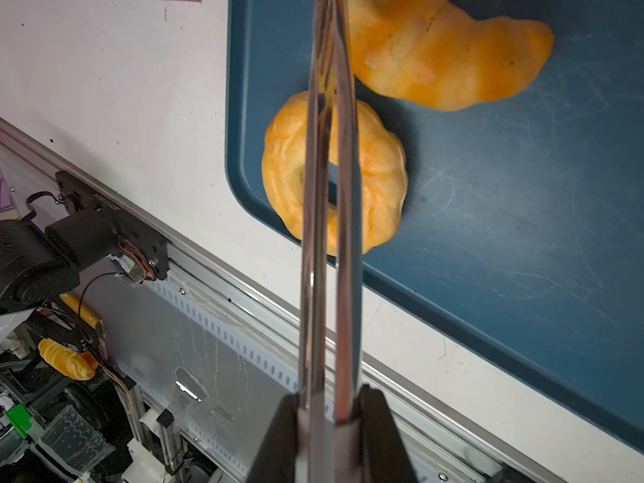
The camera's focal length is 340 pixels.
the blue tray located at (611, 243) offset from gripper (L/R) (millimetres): right 146
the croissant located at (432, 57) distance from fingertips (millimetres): 131
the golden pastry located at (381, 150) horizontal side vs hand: right
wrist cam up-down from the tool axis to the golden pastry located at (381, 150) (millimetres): up 35
